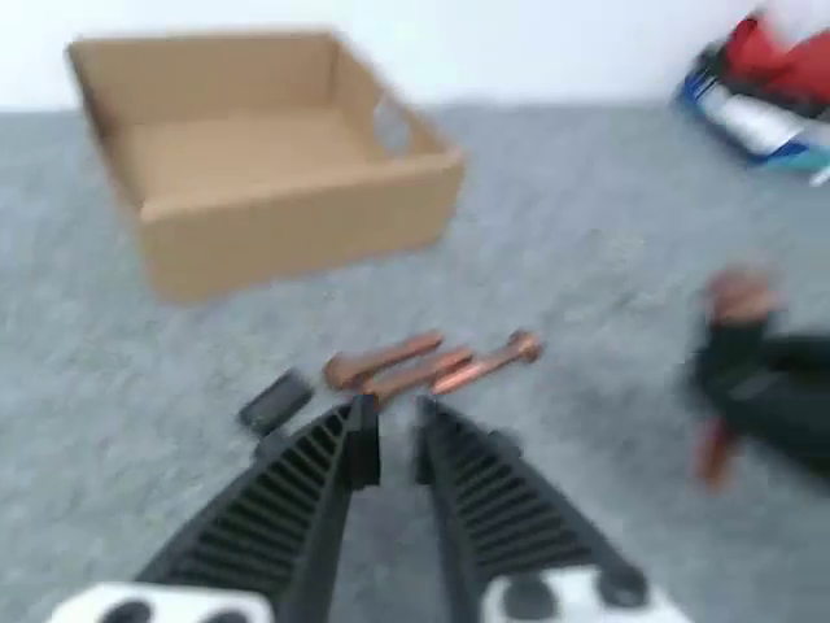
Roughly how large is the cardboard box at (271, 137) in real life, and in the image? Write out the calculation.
Actual size ≈ 20.0 cm
Opposite edges: (112, 176), (405, 106)
Size in pixels = √((405 - 112)² + (176 - 106)²) = 301 px
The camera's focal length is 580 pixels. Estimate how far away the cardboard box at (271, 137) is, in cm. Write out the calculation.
Depth = focal length × actual size / size in pixels = 580 × 20.0 / 301 = 38.5 cm
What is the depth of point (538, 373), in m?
0.339
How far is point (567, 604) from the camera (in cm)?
7.0
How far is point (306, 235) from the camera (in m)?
0.333
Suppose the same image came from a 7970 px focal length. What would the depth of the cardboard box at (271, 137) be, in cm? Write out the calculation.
Depth = focal length × actual size / size in pixels = 7970 × 20.0 / 301 = 529.6 cm
